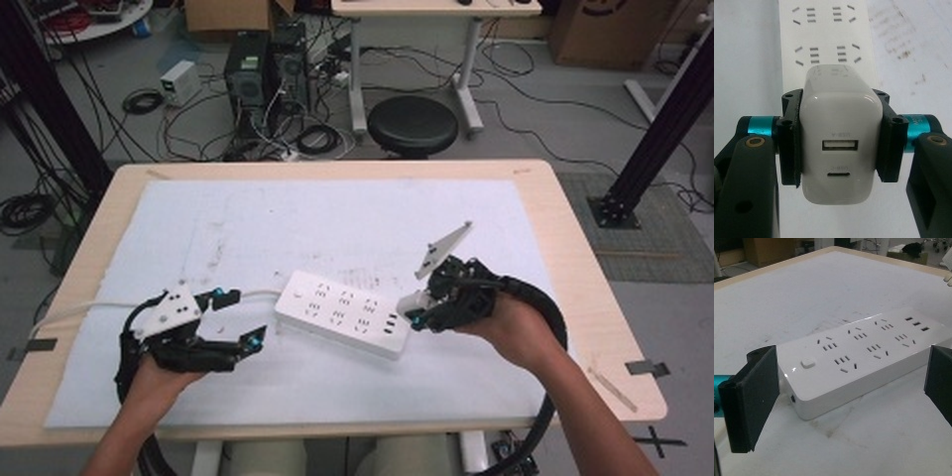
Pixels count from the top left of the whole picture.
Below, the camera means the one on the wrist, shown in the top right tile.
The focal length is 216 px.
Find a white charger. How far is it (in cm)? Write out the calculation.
Pixel: (839, 134)
Opposite edges: (802, 134), (878, 134)
Span in the image = 878 − 802 = 76 px
Physical span ≈ 3.2 cm
Depth = focal length × physical span ÷ span in the image = 216 × 3.2 ÷ 76 = 9.1 cm
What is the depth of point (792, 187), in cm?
20.4
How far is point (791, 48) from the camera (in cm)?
19.9
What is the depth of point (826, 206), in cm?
20.2
